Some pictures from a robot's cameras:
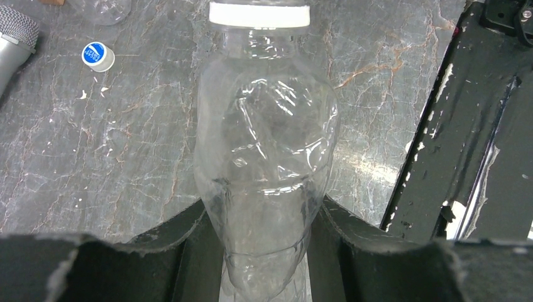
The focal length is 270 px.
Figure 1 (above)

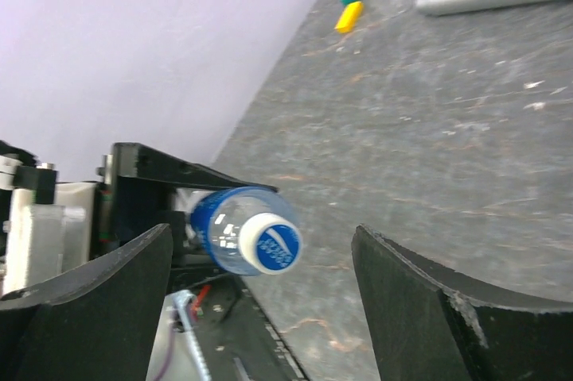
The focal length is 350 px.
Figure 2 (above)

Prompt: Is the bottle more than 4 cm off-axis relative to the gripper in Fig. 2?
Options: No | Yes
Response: No

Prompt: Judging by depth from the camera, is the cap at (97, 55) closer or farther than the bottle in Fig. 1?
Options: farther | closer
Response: farther

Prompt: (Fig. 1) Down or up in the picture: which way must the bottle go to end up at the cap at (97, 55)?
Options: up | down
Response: up

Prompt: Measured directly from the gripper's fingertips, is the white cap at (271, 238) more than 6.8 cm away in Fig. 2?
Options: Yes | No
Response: No

